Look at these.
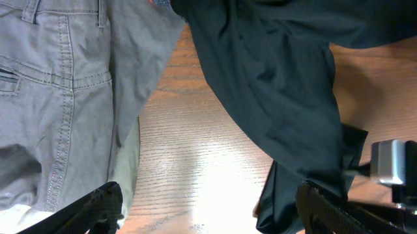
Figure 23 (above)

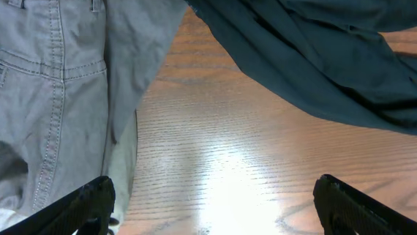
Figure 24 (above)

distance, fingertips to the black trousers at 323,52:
25.8 cm
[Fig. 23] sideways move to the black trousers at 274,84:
right: 8.8 cm
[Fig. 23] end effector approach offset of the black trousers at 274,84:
21.0 cm
